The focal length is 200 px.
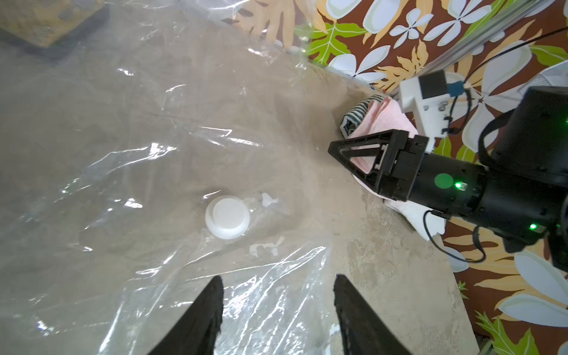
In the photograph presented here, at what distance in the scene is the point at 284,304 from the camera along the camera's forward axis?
27.6 centimetres

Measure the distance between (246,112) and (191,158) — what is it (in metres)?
0.126

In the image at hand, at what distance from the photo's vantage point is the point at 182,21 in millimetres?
339

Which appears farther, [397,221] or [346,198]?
[397,221]

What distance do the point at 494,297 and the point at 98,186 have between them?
2.871 feet

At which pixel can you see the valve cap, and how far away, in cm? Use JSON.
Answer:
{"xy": [227, 216], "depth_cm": 24.2}

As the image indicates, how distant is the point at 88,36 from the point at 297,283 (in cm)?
41.9

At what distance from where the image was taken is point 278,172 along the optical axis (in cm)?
34.2

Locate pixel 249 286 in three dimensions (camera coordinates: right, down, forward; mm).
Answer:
(-43, 137, 261)

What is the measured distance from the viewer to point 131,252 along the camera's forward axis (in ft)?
0.689

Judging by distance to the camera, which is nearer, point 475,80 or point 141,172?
point 141,172

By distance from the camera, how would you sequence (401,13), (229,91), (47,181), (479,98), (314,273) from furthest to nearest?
(479,98), (401,13), (229,91), (314,273), (47,181)

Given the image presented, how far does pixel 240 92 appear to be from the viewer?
35.4 cm

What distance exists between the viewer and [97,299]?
0.613 ft

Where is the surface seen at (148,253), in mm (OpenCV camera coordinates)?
(-146, 81, 217)

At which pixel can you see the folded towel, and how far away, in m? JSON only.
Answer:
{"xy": [381, 123], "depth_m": 0.452}

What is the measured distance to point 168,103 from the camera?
0.922 feet

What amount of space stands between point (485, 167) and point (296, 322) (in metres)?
0.282

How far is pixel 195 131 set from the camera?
0.947 ft
